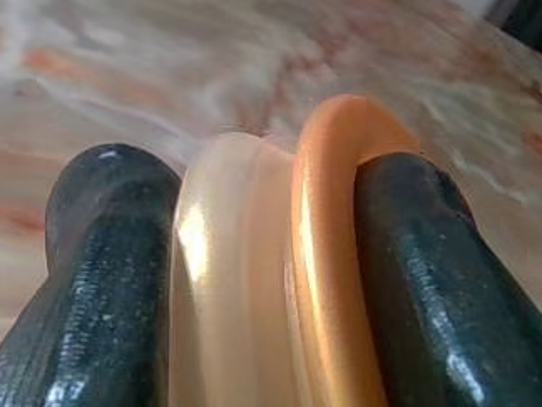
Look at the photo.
Quick one: depth of the point at 537,188?
1) 80.5 centimetres 2) 47.2 centimetres
2)
Tell me the distance from the viewpoint to the point at 475,312.
1) 1.5 centimetres 2) 3.1 centimetres 3) 6.5 centimetres
3)
Checking: how far is the point at 111,86 from my camera right now?
1) 91.7 centimetres 2) 56.9 centimetres 3) 35.3 centimetres
3)
Can you tell how far the point at 97,176 is from the camera?
1) 6.2 centimetres 2) 9.7 centimetres
2)
How far apart are the point at 465,24 and the point at 470,109 in real space, point to point?
1) 24.0 centimetres 2) 40.1 centimetres
1)
Does the point at 14,128 lie farther from the camera than the point at 470,109?
1) Yes 2) No
2)
What's the distance from my viewpoint to the point at 465,24?
1) 46.7 centimetres 2) 73.3 centimetres
2)
